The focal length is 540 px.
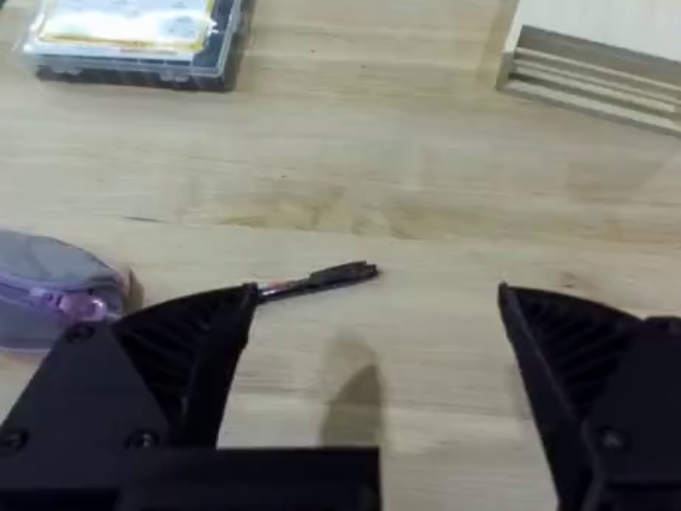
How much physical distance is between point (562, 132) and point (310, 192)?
233 millimetres

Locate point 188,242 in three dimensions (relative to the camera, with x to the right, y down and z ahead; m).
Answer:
(-0.128, -0.011, 0.466)

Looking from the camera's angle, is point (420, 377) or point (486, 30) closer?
point (420, 377)

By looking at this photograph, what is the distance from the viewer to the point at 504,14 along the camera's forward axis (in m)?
0.530

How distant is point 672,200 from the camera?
1.456 feet

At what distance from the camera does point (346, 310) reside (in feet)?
1.424

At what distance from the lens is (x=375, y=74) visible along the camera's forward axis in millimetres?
515

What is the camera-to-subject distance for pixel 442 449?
0.391 m

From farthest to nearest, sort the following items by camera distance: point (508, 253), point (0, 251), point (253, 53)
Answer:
point (253, 53) > point (508, 253) > point (0, 251)

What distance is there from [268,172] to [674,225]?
1.150 feet

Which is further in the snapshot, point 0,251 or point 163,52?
point 163,52

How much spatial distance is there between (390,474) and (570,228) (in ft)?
0.804

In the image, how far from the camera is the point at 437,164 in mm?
474

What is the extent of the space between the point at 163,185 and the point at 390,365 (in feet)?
0.837

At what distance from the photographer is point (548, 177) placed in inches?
18.13

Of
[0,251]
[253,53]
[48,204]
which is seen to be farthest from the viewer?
[253,53]

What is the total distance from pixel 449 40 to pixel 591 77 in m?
0.140

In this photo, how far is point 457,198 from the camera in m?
0.461

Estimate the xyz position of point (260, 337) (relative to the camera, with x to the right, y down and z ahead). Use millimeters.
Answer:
(-62, 65, 432)

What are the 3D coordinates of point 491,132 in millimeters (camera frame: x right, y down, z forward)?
(137, -112, 482)

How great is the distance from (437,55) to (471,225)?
0.183m

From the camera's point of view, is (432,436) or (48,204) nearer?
(432,436)

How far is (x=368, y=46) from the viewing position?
0.528 metres
